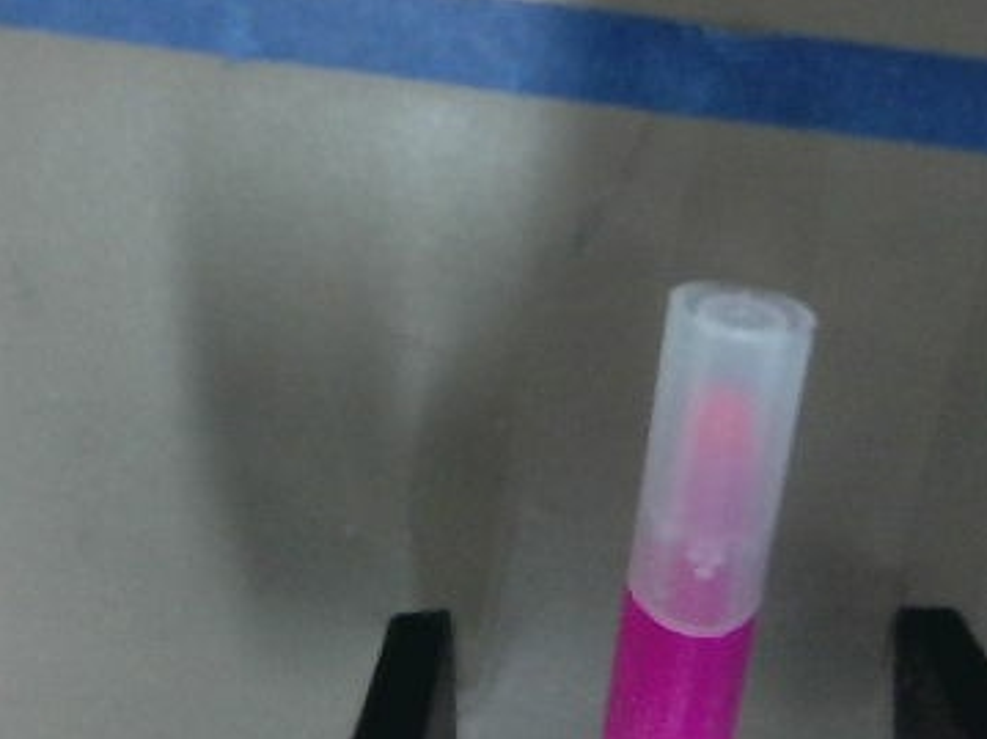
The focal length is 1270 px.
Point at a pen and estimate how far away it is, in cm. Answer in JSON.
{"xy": [735, 355], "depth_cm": 13.2}
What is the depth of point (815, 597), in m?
0.153
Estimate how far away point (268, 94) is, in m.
0.136
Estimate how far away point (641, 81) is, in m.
0.134
